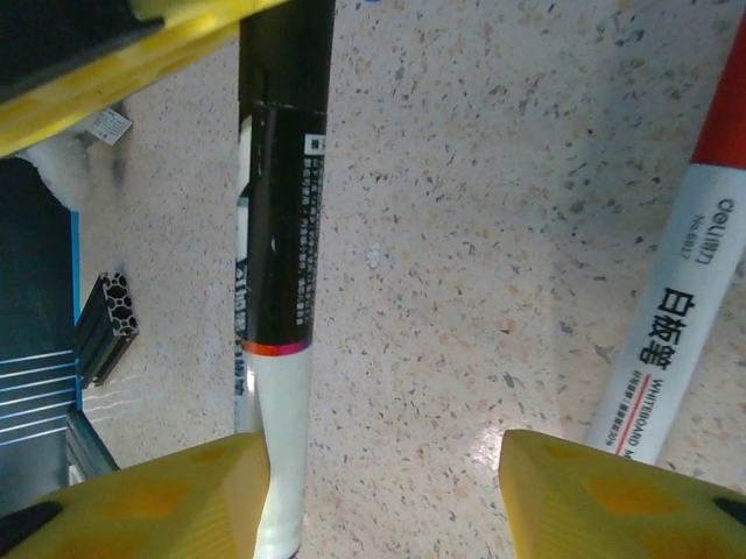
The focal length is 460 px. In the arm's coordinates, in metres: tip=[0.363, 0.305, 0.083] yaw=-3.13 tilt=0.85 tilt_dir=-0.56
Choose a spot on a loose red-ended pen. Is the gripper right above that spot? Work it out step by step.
Loose red-ended pen: at (682, 268)
Going straight down, the gripper lands at: (535, 386)
Gap right in the picture ≈ 0.042 m
Gap up in the picture ≈ 0.038 m
Picture right, in the arm's axes = (cos(yaw), sin(yaw)) = (cos(-3.13), sin(-3.13)) = (-1.000, -0.012)
Picture up, in the arm's axes = (-sin(yaw), cos(yaw)) = (0.012, -1.000)
Move = gap right × picture right + gap up × picture up = 0.042 × (-1.000, -0.012) + 0.038 × (0.012, -1.000) = (-0.042, -0.039) m
Goal = tip + move = (0.363, 0.305) + (-0.042, -0.039) = (0.321, 0.266) m
Distance to move = √((-0.042)² + (-0.039)²) = 0.057 m
Lined up (within 0.02 m)? 0.057 ≥ 0.02, so no
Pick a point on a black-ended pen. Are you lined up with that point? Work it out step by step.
Black-ended pen: at (281, 233)
Going straight down, the gripper lands at: (535, 386)
Gap right in the picture ≈ -0.002 m
Gap up in the picture ≈ 0.044 m
Picture right, in the arm's axes = (cos(yaw), sin(yaw)) = (cos(-3.13), sin(-3.13)) = (-1.000, -0.012)
Picture up, in the arm's axes = (-sin(yaw), cos(yaw)) = (0.012, -1.000)
Move = gap right × picture right + gap up × picture up = -0.002 × (-1.000, -0.012) + 0.044 × (0.012, -1.000) = (0.003, -0.044) m
Goal = tip + move = (0.363, 0.305) + (0.003, -0.044) = (0.366, 0.261) m
Distance to move = √(0.003² + (-0.044)²) = 0.044 m
Lined up (within 0.02 m)? 0.044 ≥ 0.02, so no
